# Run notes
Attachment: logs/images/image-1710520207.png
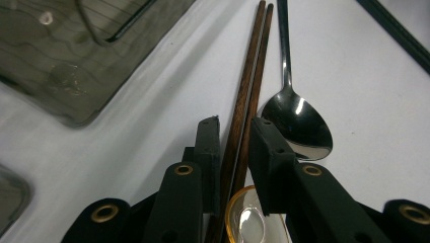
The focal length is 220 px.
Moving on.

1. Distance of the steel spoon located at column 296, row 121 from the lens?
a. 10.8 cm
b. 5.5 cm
a.
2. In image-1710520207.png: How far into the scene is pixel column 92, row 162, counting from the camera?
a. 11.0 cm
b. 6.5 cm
a.
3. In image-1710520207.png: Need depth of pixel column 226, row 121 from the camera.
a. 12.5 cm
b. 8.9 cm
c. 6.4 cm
a.
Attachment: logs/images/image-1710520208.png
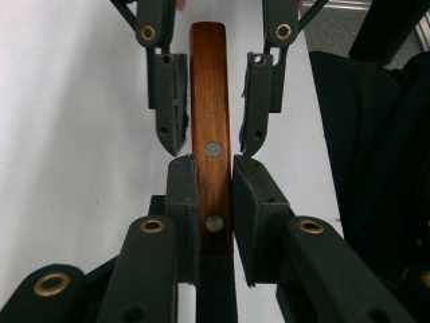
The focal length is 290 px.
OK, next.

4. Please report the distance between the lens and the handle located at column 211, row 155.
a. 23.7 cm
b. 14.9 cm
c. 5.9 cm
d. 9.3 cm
d.
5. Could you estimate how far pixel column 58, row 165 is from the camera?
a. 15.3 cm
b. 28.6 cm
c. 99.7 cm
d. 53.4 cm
a.
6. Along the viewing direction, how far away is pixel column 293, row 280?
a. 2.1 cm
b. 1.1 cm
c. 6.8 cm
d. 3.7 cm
c.
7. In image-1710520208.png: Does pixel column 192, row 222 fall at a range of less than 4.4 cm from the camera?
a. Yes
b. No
b.
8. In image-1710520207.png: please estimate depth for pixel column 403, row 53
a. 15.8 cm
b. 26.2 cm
a.
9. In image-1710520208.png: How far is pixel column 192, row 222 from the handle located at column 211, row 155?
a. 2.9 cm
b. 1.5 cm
a.
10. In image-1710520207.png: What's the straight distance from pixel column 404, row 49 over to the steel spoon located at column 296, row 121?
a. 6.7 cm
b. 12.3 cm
b.
